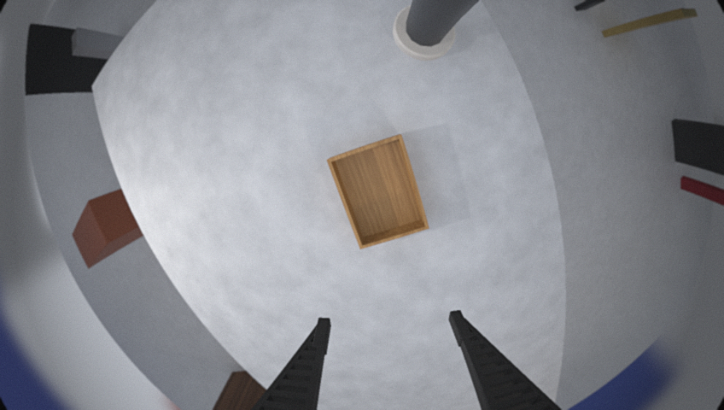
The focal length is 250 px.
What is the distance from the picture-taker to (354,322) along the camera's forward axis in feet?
1.496

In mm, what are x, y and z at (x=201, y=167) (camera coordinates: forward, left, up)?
(385, 284, 66)

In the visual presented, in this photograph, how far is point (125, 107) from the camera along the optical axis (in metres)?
0.354

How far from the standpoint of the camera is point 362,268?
1.378 ft

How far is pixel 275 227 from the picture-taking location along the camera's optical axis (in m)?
0.408

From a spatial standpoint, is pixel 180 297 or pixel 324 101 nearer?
pixel 324 101

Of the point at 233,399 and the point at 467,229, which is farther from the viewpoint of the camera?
the point at 233,399

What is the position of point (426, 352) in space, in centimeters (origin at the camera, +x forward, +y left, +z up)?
(47.4, -13.9, -31.7)

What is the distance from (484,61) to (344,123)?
23.7cm

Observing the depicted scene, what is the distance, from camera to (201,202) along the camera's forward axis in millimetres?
404

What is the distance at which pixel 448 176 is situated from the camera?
368 mm

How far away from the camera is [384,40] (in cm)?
31.6

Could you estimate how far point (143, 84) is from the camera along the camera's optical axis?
0.341m

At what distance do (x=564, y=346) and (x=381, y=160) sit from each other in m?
2.643

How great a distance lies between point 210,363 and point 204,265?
231.7 cm

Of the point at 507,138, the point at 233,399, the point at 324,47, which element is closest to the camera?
the point at 324,47

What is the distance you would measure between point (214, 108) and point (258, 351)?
1.751 feet
